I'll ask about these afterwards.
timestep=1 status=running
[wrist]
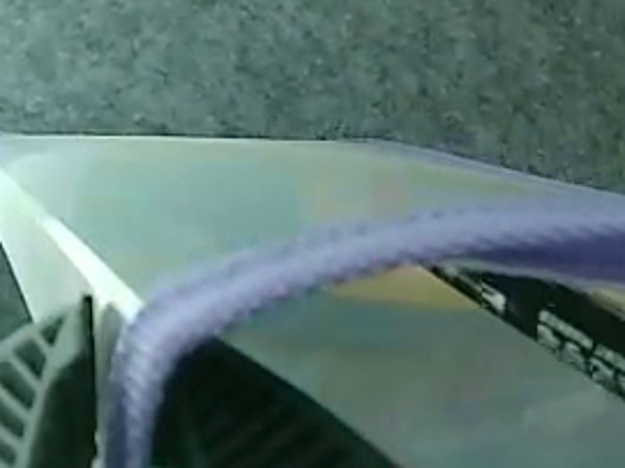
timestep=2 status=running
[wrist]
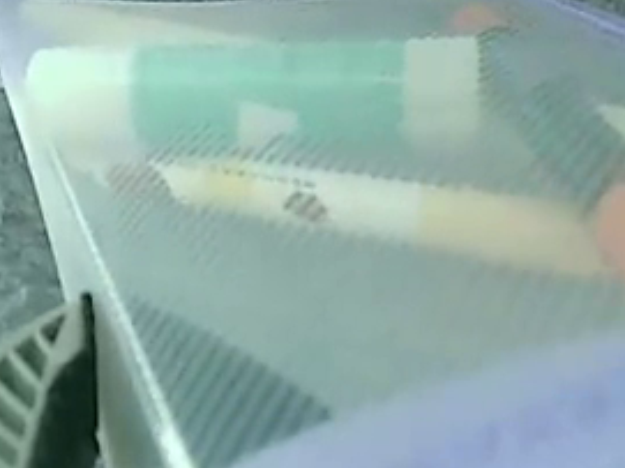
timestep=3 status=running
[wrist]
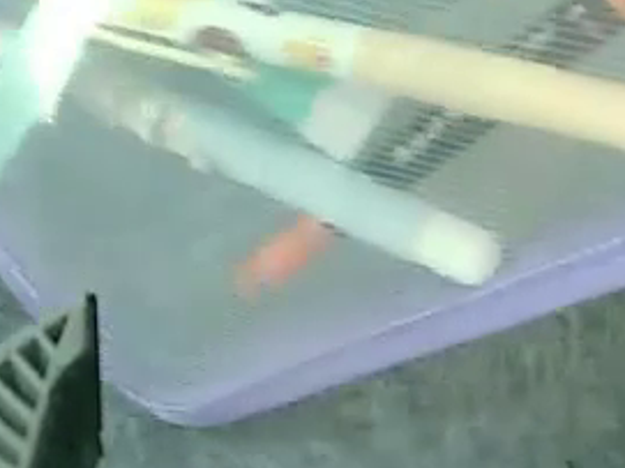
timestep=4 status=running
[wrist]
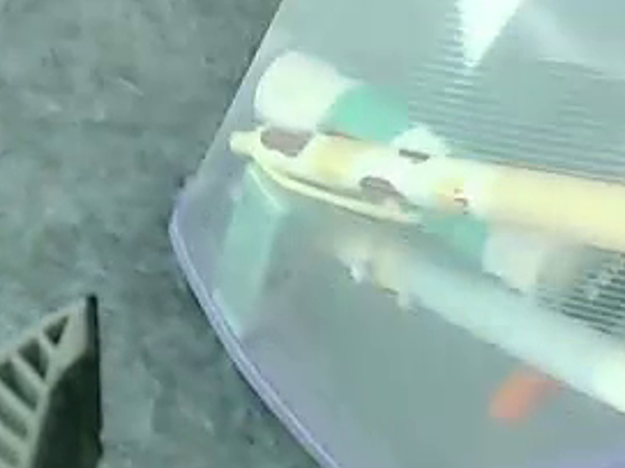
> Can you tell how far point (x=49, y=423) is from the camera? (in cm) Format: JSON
{"value_cm": 9.5}
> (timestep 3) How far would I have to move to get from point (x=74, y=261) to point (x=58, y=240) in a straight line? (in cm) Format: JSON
{"value_cm": 0.6}
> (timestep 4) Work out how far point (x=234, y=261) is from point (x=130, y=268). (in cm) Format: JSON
{"value_cm": 3.1}
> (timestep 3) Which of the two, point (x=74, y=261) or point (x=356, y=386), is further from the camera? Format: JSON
{"value": "point (x=356, y=386)"}
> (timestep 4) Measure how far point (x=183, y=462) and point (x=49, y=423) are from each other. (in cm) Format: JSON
{"value_cm": 19.8}
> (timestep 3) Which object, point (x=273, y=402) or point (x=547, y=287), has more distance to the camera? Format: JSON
{"value": "point (x=273, y=402)"}
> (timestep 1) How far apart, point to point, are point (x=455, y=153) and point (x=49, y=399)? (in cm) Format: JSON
{"value_cm": 26.9}
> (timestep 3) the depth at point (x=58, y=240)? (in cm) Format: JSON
{"value_cm": 23.6}
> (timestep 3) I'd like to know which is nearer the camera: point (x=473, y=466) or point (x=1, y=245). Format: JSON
{"value": "point (x=1, y=245)"}
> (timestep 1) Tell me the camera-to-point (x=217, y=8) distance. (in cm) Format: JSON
{"value_cm": 33.6}
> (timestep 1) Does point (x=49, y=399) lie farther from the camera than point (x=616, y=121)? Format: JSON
{"value": false}
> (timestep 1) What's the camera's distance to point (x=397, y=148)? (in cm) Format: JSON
{"value_cm": 35.2}
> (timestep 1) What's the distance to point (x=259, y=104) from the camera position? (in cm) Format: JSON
{"value_cm": 33.4}
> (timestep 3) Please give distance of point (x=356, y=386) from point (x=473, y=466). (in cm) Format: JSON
{"value_cm": 4.0}
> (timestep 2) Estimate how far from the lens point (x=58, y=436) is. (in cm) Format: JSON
{"value_cm": 11.1}
